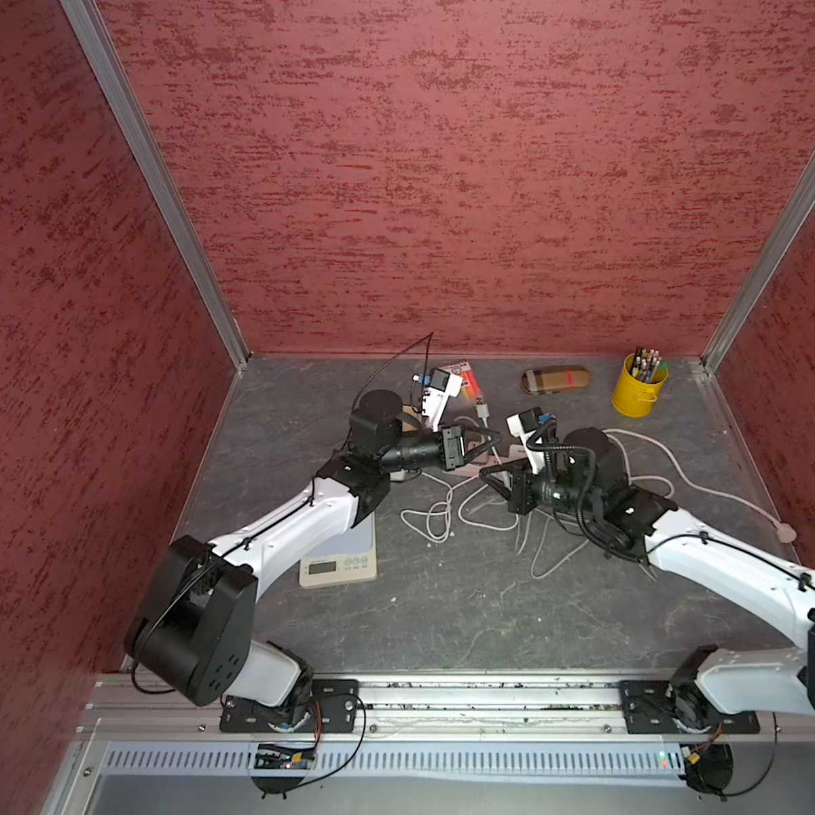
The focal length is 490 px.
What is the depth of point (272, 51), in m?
0.760
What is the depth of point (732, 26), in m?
0.733
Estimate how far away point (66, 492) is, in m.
0.710
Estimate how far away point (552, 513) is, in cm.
72.2
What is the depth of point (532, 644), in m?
0.816
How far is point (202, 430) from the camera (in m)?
1.092
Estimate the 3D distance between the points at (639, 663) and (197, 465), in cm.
95.4
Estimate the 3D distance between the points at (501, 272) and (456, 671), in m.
0.771
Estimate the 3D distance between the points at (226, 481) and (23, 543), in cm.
39.3
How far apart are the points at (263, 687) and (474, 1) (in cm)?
96.2
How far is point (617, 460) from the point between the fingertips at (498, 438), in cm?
19.6
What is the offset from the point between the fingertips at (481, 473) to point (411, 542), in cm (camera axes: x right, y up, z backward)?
-12.4, -15.1, -14.5
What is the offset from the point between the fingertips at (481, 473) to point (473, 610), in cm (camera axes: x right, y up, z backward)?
-0.9, -25.0, -7.1
